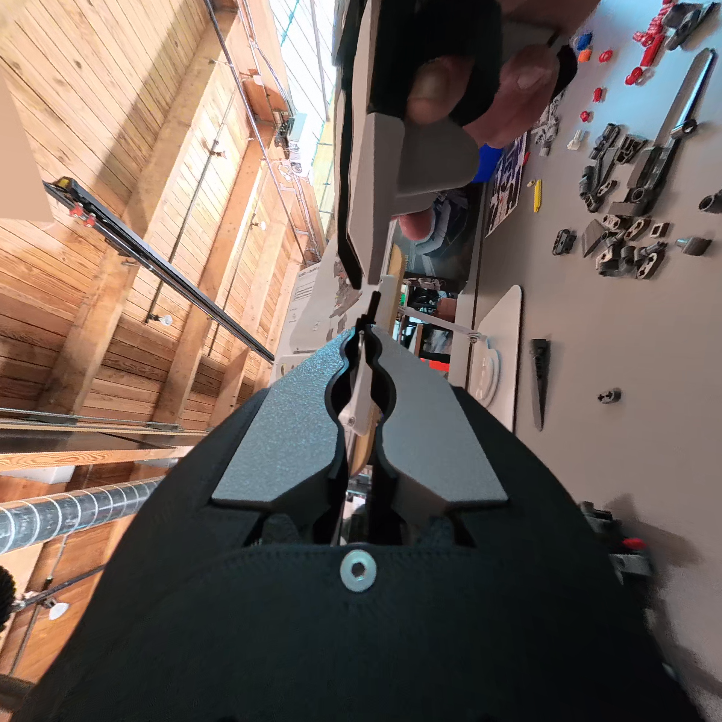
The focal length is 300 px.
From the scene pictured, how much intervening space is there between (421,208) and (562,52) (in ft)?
0.318

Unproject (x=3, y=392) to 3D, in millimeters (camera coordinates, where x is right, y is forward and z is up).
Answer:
(-2447, 2076, -213)

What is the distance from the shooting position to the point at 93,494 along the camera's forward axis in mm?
2055

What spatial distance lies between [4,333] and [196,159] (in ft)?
8.590

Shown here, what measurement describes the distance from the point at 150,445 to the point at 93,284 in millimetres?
1479

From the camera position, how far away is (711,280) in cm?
14.7

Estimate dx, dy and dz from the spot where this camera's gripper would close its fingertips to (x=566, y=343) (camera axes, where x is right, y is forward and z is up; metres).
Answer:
(0.176, 0.107, -0.001)

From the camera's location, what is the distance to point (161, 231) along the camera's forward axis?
3.129m

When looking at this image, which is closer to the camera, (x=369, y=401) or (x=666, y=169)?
(x=666, y=169)

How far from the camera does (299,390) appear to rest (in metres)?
0.094

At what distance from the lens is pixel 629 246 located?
196 mm

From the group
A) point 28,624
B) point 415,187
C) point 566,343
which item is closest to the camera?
point 415,187

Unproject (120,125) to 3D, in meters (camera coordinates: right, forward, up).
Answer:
(-2.041, 2.567, 1.996)

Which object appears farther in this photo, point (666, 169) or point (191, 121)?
point (191, 121)

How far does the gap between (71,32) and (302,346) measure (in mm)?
3377

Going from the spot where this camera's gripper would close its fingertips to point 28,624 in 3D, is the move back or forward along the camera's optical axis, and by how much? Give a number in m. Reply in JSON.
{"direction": "forward", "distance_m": 2.301}

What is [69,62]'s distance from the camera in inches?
83.79

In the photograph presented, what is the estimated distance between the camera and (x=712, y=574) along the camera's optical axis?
12.6cm

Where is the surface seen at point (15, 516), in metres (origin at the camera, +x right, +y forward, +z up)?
(-1.789, 1.571, -0.804)

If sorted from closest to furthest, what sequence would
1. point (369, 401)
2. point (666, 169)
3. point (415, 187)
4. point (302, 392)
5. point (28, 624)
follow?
1. point (302, 392)
2. point (415, 187)
3. point (666, 169)
4. point (369, 401)
5. point (28, 624)

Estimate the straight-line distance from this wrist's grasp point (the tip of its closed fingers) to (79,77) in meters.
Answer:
3.552

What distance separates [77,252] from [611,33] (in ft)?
10.819

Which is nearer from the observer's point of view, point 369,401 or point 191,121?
point 369,401

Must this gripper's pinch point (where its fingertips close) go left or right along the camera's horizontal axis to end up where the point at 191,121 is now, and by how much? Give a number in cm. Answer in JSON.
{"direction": "left", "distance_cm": 166.3}

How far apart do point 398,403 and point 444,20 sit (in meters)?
0.137

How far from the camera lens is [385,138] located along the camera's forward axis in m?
0.118

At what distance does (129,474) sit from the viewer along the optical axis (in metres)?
3.271
